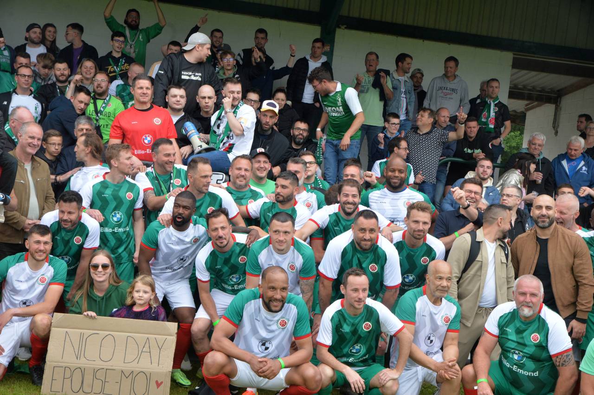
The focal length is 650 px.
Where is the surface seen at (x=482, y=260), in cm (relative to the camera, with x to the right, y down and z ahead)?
(186, 63, 654)

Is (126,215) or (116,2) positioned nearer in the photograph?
(126,215)

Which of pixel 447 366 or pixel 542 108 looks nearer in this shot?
pixel 447 366

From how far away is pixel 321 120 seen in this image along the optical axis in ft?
34.9

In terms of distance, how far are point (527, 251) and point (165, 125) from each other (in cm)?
455

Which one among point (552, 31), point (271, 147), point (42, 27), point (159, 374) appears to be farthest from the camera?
point (552, 31)

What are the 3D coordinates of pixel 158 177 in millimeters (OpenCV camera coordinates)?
(-1561, -222, 7328)

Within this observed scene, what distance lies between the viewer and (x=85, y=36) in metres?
12.0

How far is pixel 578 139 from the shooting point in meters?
10.8

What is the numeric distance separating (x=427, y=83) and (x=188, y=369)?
857 cm

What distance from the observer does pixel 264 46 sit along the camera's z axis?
489 inches

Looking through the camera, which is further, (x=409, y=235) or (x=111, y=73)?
(x=111, y=73)

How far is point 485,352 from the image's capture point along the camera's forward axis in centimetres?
586

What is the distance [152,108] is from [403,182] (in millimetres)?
3315

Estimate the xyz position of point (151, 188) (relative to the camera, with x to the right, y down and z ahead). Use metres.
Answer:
(-1.61, -0.10, 7.21)

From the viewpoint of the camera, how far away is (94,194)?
6.86 m

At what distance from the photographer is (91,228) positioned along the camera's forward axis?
6.54m

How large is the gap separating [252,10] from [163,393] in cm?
871

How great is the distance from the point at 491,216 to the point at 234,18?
7551 millimetres

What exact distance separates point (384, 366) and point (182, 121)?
14.4 feet

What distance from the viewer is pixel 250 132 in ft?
27.9

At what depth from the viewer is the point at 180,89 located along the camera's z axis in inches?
340

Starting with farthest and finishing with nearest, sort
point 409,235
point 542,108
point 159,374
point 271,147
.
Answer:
point 542,108 > point 271,147 > point 409,235 > point 159,374
